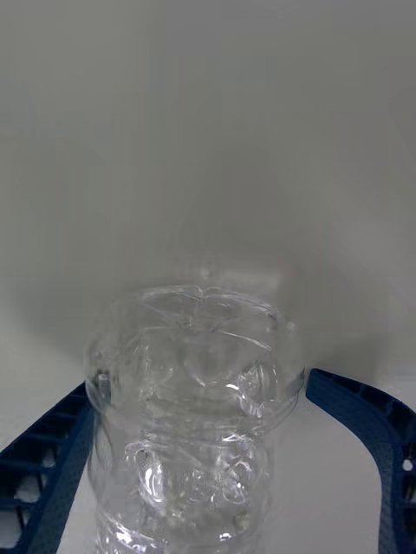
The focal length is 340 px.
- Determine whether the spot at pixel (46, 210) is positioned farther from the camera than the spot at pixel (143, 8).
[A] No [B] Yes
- [B]
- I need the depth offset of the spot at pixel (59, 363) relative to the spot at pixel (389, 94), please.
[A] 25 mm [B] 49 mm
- [B]
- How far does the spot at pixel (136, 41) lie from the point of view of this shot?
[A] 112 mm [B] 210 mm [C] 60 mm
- [A]
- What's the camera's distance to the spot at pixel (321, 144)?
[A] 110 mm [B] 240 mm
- [A]
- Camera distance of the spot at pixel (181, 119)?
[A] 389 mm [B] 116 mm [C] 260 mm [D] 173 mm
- [B]
